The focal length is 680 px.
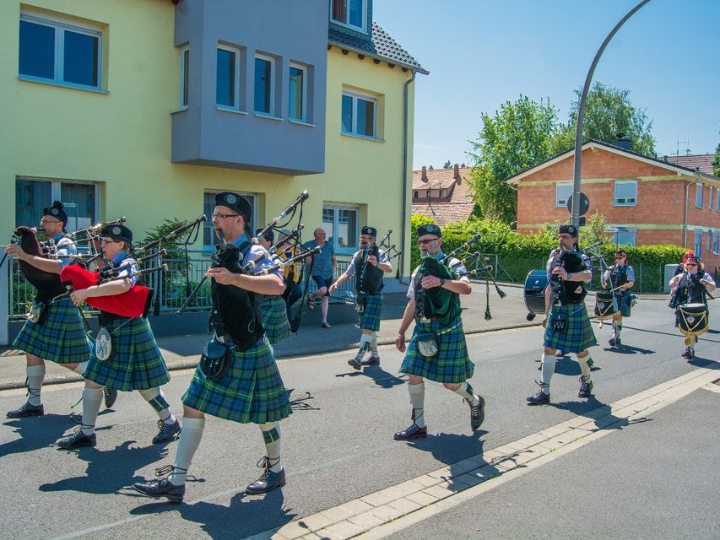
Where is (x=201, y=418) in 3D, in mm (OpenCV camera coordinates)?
(-1004, 937, 4301)

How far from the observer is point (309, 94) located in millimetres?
15634

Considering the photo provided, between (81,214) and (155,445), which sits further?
(81,214)

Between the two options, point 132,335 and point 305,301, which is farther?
point 305,301

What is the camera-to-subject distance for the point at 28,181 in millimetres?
12371

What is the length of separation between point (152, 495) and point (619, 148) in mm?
35589

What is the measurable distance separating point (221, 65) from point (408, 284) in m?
8.01

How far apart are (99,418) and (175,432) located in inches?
40.4

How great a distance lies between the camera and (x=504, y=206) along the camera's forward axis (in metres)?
51.6

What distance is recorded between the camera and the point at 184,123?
44.9ft

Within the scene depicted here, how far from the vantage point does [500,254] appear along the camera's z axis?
101 ft

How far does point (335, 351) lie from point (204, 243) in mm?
5449

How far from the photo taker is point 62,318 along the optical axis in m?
6.00

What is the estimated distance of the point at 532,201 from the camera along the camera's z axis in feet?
129

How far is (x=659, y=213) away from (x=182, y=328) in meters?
30.0

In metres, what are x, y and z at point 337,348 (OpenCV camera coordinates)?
(-0.36, 1.24, 10.79)

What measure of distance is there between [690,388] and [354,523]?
19.9ft

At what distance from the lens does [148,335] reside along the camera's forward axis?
5337 millimetres

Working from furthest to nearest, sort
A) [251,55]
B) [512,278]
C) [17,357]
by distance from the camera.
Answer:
[512,278], [251,55], [17,357]

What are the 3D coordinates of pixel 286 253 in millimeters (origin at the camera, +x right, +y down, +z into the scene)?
(-968, -217, 8962)

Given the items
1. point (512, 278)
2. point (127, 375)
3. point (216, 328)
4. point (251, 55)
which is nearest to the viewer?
point (216, 328)

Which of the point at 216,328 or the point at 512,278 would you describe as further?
the point at 512,278

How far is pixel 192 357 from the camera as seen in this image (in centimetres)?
943
